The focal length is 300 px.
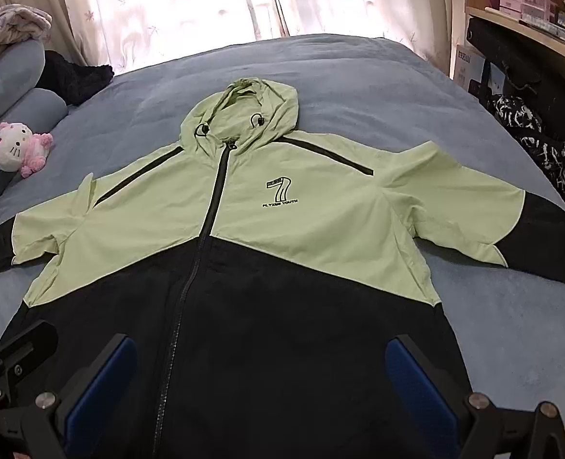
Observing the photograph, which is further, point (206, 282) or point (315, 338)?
point (206, 282)

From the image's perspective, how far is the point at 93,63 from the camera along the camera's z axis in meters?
1.180

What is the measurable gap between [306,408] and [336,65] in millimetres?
922

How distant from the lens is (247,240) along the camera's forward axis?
0.374 m

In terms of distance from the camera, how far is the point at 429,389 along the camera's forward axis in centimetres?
7.1

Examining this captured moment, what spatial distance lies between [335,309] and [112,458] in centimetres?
26.7

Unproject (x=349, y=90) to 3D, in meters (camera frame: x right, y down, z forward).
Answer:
(0.178, -0.362, 0.693)

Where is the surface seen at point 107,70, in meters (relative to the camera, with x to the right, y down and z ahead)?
(-0.815, -0.791, 1.091)

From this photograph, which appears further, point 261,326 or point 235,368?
point 261,326

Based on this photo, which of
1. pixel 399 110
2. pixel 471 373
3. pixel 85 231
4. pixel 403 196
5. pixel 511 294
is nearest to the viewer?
pixel 471 373

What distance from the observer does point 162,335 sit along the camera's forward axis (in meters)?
0.272

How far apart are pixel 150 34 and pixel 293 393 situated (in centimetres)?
160.1

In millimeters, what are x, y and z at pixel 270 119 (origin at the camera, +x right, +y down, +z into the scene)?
(-23, -225, 574)

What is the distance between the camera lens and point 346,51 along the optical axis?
94.0 cm

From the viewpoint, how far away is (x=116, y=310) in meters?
0.305

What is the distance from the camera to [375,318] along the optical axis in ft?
0.900

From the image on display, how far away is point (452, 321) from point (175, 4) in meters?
1.598

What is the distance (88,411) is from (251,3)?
60.24 inches

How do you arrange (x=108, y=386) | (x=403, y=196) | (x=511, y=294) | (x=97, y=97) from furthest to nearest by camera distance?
(x=97, y=97)
(x=403, y=196)
(x=511, y=294)
(x=108, y=386)

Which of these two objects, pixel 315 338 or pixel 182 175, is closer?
pixel 315 338

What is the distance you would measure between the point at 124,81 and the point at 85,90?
7.78 inches

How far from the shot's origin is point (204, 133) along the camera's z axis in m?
0.585

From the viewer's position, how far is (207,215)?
431mm
